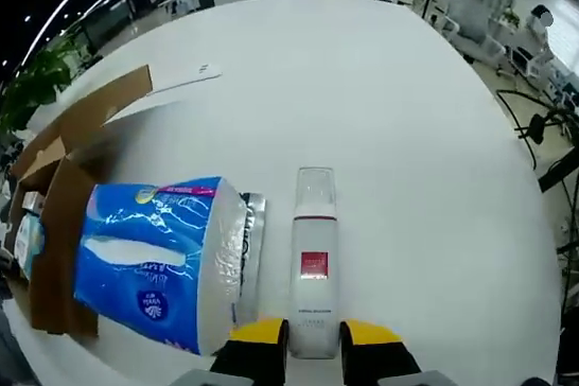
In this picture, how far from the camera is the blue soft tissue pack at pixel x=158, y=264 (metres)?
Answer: 0.092 metres
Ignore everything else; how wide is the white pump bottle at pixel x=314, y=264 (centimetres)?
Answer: 2.6 centimetres
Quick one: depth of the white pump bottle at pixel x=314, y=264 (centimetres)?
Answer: 12.5 centimetres
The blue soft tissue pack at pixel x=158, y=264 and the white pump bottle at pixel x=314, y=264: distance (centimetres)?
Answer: 8.5 centimetres
